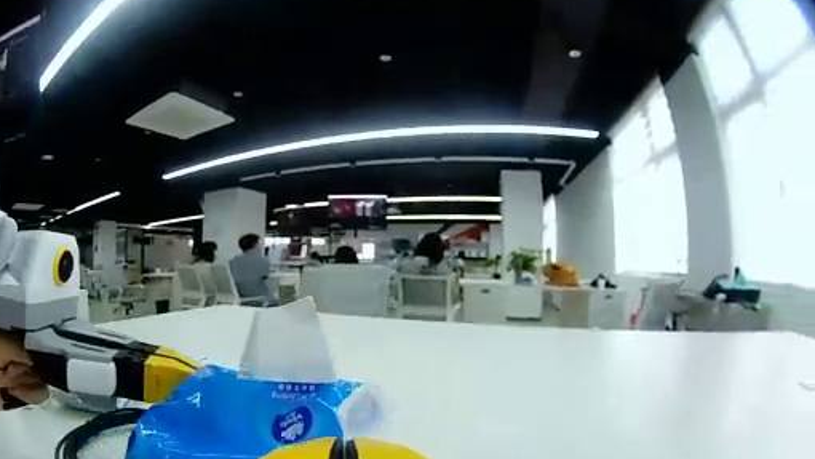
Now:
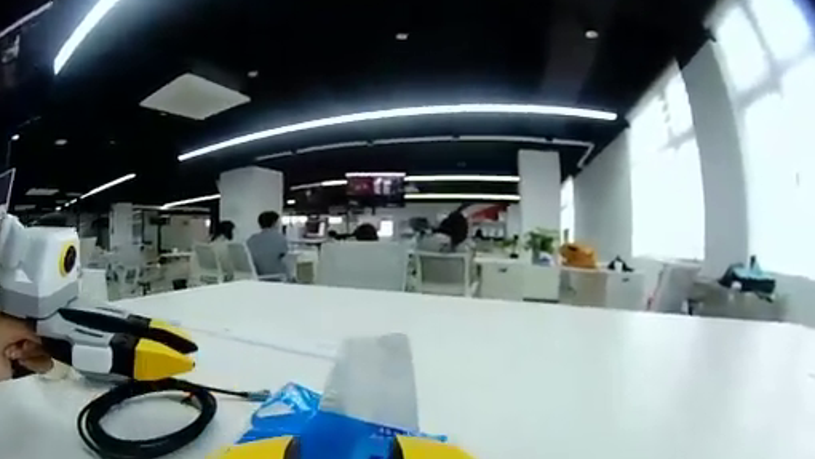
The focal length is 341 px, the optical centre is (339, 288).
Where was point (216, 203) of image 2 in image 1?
[199, 224]
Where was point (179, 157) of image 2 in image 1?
[164, 176]
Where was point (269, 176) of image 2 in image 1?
[252, 197]
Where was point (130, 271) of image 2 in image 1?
[113, 290]
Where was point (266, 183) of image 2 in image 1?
[249, 204]
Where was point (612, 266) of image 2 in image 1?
[595, 283]
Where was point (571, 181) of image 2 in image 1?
[553, 200]
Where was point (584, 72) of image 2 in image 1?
[566, 91]
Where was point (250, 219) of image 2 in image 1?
[232, 241]
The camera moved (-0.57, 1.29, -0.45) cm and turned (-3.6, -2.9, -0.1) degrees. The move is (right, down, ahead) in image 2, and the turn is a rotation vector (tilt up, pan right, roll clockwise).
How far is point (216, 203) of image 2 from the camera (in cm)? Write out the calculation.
In image 1: (199, 224)
Lens distortion: too large to triangulate
Depth by eye ≈ 520.8 cm
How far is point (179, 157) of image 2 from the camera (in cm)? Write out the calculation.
In image 1: (164, 176)
Lens distortion: too large to triangulate
Depth by eye ≈ 467.2 cm
